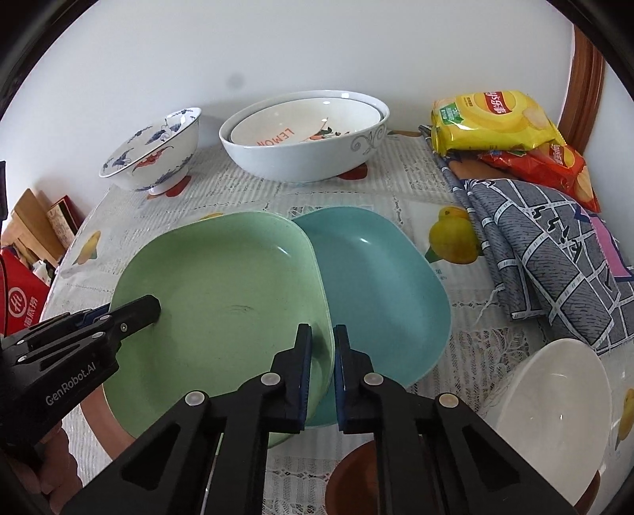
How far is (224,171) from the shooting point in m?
0.30

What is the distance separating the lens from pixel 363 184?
249 mm

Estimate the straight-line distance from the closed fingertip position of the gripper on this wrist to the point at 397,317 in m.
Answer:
0.06

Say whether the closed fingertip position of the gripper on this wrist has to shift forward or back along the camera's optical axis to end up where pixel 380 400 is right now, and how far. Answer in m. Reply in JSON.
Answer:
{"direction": "back", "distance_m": 0.063}

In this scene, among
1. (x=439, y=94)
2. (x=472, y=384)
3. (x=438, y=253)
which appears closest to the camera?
(x=472, y=384)

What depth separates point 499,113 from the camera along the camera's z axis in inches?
7.56

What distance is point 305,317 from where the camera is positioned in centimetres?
13.9

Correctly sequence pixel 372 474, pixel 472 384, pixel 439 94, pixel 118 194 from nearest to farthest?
pixel 372 474
pixel 472 384
pixel 439 94
pixel 118 194

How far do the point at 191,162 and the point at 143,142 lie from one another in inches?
4.31

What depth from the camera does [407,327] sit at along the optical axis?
150 mm

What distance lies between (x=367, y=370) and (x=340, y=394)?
0.052ft

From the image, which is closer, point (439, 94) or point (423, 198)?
point (423, 198)

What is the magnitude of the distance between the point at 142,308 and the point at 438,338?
0.19 m

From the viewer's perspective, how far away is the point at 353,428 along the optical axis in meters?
0.06

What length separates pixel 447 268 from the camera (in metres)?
0.18

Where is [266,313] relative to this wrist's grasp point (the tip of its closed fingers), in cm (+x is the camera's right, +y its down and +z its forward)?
(-3.5, -1.0, 1.8)

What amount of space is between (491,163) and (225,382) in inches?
14.67

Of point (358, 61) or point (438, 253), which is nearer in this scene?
point (438, 253)

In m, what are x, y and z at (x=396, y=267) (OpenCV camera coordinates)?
(0.054, -0.002, 0.171)

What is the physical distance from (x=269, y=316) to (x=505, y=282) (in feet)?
0.57

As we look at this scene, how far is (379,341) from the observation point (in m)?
0.15

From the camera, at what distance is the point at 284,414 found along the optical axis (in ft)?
0.21

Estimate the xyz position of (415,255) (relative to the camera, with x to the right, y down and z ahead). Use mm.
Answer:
(64, -10, 160)

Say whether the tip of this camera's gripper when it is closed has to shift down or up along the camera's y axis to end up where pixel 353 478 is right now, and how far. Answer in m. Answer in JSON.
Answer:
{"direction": "down", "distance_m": 0.073}

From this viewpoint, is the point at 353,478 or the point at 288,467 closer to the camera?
the point at 353,478

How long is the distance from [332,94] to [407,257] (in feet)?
0.90

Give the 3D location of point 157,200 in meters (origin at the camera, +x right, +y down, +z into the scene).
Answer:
(-0.235, -0.100, 0.283)
